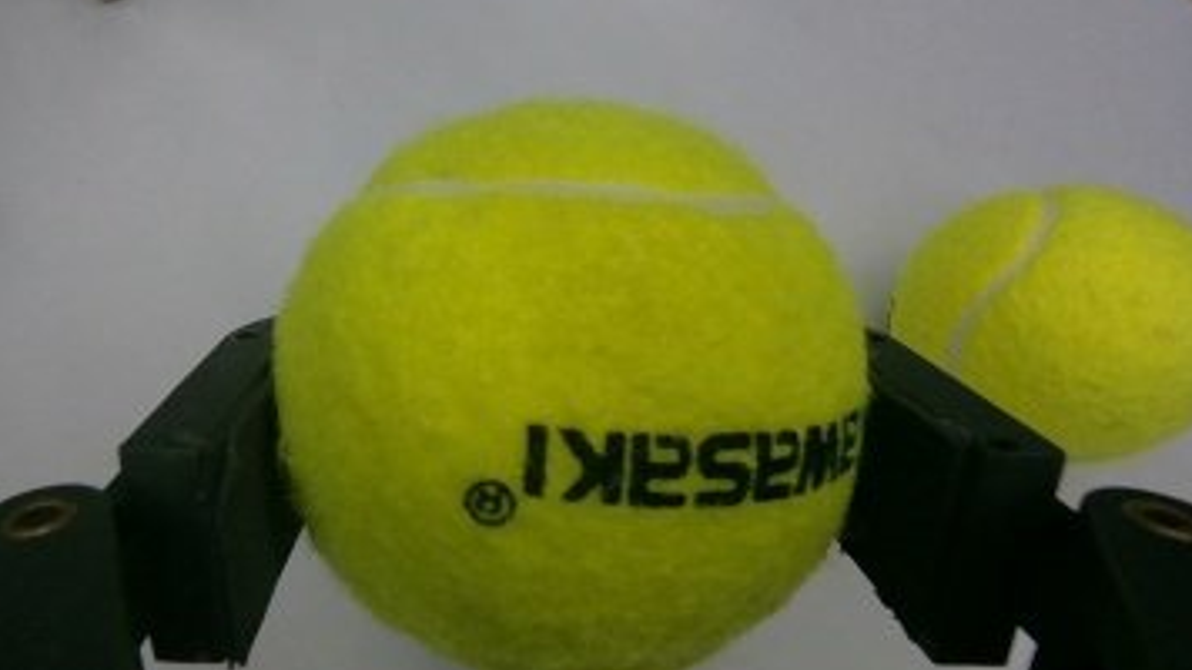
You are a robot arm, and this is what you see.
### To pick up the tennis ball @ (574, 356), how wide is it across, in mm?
55 millimetres

